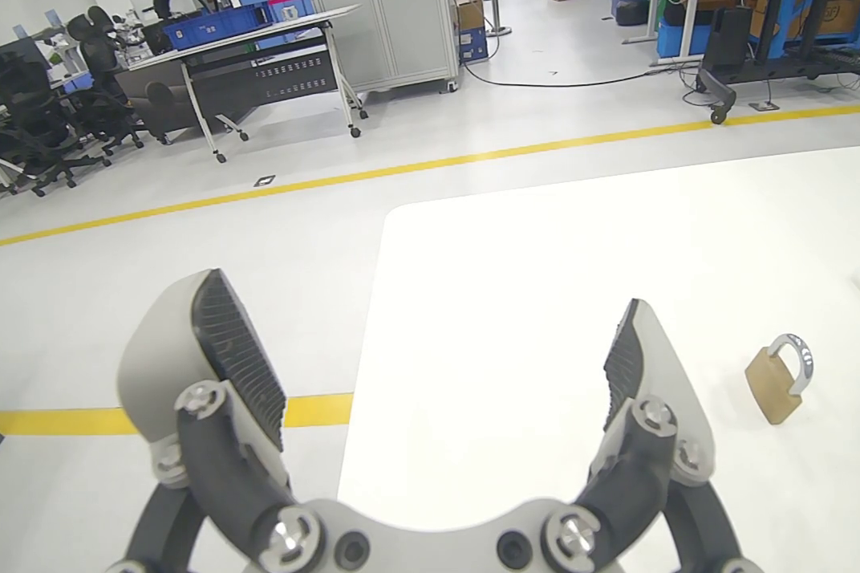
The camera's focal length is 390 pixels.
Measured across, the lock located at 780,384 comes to 1.5 inches.
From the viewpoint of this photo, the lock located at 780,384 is 9.8 inches away.
